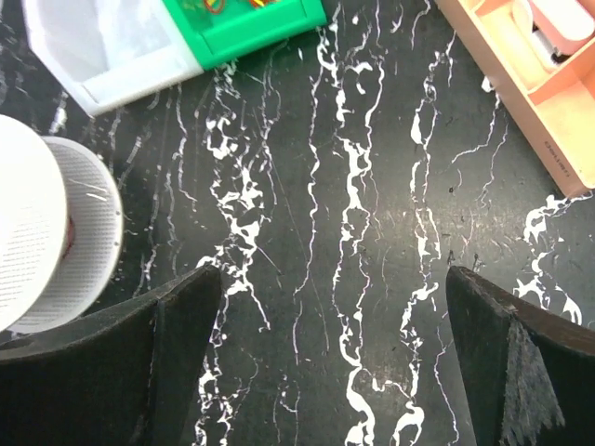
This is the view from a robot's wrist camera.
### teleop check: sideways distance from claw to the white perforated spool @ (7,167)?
Left: 285 mm.

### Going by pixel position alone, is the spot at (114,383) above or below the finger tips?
Below.

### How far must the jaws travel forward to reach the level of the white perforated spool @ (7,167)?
Roughly 180 mm.

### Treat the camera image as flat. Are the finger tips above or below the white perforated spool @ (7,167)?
Below.

